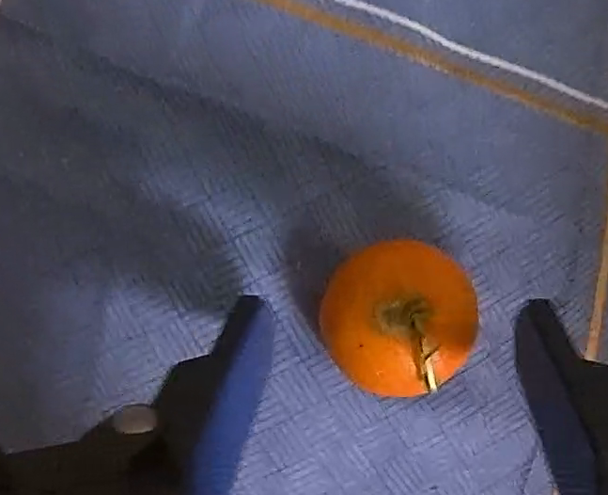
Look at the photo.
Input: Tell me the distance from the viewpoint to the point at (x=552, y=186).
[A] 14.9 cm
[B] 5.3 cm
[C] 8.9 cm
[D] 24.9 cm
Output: A
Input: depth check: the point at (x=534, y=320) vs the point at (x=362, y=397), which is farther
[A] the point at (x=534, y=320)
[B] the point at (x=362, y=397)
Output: B
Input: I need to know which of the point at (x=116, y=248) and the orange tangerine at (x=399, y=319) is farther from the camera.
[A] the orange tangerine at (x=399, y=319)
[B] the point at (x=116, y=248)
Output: B
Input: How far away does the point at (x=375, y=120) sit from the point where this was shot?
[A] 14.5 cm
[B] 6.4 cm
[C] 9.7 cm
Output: A
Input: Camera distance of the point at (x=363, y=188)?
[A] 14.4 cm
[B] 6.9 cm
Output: A
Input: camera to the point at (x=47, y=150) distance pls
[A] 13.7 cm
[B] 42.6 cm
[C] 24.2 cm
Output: A
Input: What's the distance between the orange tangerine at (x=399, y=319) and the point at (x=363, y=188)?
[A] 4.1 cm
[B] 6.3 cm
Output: A
